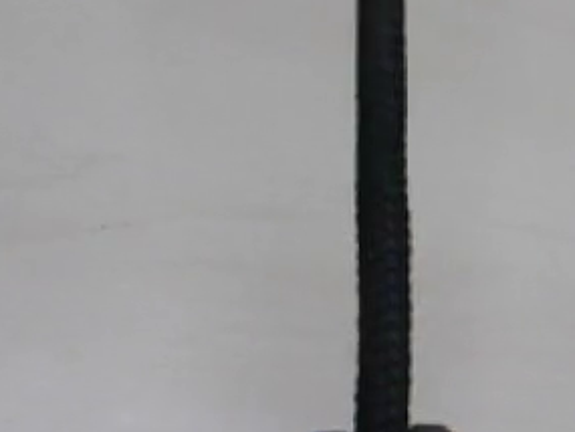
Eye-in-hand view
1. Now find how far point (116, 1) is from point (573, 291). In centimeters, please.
9.6
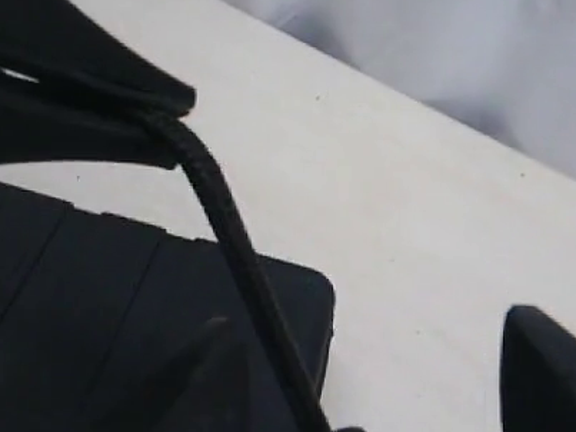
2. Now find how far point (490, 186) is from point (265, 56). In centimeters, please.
16.9
